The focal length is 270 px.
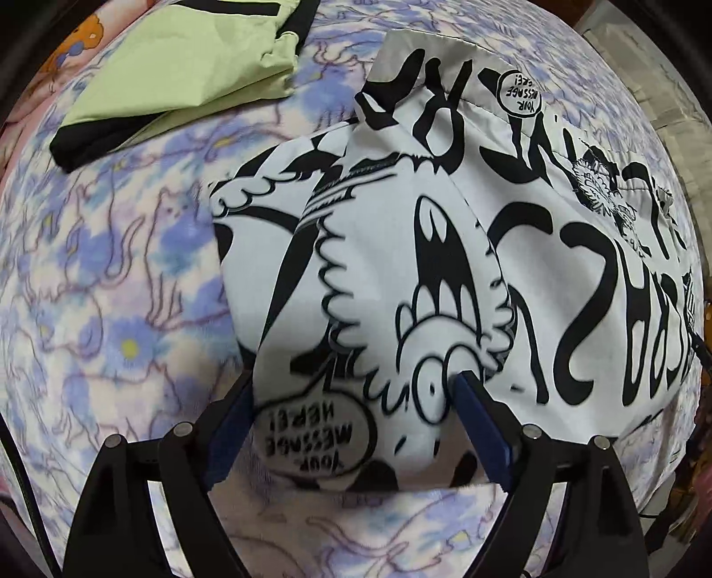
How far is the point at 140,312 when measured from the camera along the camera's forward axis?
5.49 inches

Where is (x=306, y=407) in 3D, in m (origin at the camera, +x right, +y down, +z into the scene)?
(-0.020, 0.043, 0.102)

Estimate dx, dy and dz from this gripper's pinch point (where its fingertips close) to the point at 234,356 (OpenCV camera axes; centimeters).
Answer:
(-7.2, -0.1, 1.8)

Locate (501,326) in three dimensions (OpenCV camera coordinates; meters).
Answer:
(0.076, 0.014, 0.130)

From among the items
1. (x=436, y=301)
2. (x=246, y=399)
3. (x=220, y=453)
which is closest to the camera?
(x=220, y=453)

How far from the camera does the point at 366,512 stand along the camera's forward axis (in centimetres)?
13.7

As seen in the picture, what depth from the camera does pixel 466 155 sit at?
5.80 inches

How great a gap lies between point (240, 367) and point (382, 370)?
0.294 feet

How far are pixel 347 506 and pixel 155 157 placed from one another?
29.1cm

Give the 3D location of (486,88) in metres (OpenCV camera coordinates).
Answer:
(0.093, -0.152, 0.136)

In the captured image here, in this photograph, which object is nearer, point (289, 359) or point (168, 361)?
point (289, 359)

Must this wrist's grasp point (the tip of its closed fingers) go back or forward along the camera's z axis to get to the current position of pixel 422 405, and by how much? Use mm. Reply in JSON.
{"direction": "back", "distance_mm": 24}

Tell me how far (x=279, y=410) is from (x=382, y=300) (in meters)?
0.063

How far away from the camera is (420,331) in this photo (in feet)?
0.372

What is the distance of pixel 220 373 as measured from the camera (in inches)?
5.73

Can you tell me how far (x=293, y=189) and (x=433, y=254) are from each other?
9.0 cm

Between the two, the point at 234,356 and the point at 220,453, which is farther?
the point at 234,356

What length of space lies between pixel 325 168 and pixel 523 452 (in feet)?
0.560

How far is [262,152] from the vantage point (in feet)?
0.519

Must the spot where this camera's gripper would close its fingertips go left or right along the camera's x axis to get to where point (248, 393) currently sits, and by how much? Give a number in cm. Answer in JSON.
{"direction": "left", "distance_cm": 4.2}

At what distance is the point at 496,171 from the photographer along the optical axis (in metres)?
0.141

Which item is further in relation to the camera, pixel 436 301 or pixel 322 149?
pixel 322 149

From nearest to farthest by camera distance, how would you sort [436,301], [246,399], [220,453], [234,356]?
[220,453], [246,399], [436,301], [234,356]

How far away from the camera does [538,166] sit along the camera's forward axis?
0.159 m

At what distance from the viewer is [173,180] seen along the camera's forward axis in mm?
152

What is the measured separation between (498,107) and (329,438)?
23.5cm

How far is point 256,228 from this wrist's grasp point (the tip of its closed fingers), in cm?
9.6
